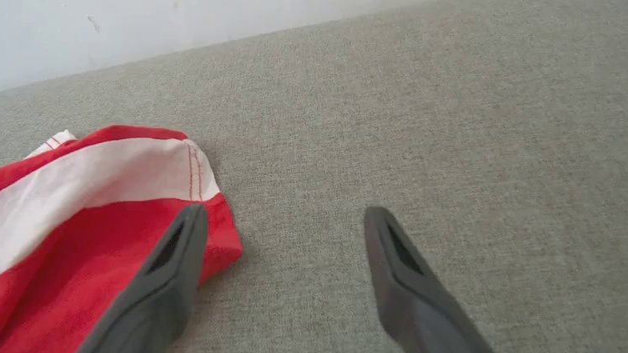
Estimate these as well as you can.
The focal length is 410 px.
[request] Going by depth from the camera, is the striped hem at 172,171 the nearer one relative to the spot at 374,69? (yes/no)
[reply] yes
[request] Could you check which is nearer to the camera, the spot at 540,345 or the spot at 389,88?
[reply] spot at 540,345
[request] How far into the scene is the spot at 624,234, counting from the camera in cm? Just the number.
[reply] 18.6
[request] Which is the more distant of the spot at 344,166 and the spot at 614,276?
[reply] spot at 344,166
